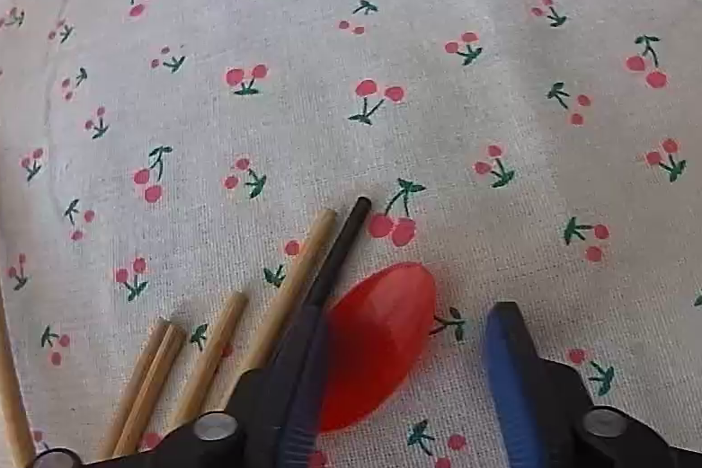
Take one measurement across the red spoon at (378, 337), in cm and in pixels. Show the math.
True span ≈ 3.3 cm
Endpoints: (373, 411), (384, 268)
Span in the image = √((384 - 373)² + (411 - 268)²) = 143 px
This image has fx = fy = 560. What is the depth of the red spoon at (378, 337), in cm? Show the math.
Depth = focal length · true span / span in the image = 560 · 3.3 / 143 = 12.9 cm
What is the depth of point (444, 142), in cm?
14.7
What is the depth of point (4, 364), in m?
0.123
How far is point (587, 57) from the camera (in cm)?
15.3
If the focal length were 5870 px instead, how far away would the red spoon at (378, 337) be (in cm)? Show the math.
Depth = focal length · true span / span in the image = 5870 · 3.3 / 143 = 135.5 cm
